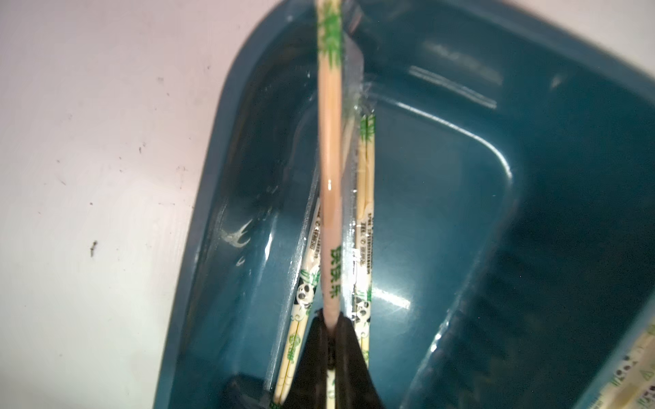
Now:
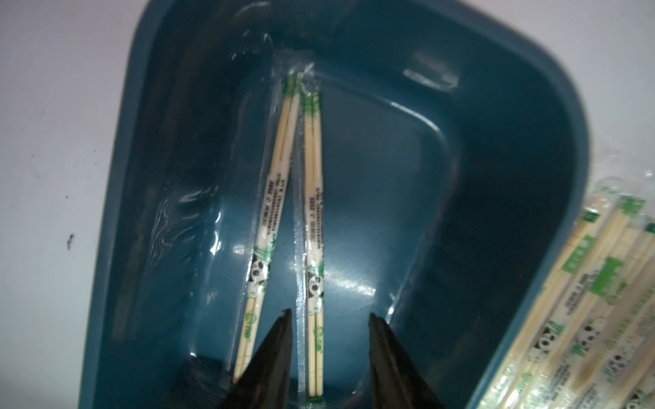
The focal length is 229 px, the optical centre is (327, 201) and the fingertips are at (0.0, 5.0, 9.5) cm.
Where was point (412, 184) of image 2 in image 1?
[467, 208]
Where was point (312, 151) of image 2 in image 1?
[365, 176]
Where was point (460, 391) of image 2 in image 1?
out of view
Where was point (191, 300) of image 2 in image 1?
[237, 321]
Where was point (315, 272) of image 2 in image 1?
[363, 298]
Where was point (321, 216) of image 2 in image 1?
[371, 242]
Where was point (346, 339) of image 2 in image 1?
[389, 363]
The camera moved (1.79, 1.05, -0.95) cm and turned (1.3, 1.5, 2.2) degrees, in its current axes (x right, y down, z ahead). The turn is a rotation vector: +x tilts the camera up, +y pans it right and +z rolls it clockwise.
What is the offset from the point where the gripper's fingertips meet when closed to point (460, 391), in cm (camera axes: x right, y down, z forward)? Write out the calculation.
Same point in image 1: out of view, so can't triangulate
Depth ≈ 12.4 cm
Right of the camera ≈ 7.2 cm
Down from the camera ≈ 9.7 cm
From the fingertips = (right, down, depth) - fingertips = (7.2, 9.7, 12.4) - (0.0, 5.0, 9.5) = (7.2, 4.7, 2.9) cm
Would the fingertips close on that exact spot? no
